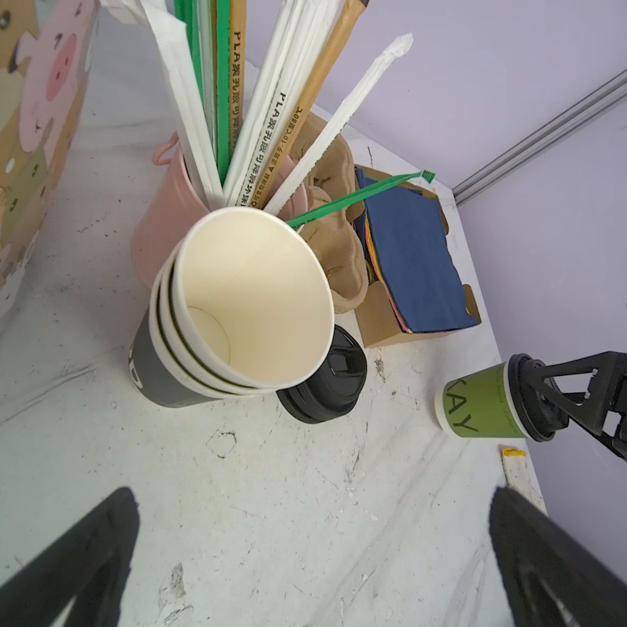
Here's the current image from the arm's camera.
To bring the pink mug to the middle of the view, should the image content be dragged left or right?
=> Right.
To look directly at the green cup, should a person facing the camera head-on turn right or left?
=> Left.
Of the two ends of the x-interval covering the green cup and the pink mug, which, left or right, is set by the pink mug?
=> Left.
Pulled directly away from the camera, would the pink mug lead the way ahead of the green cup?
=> No.
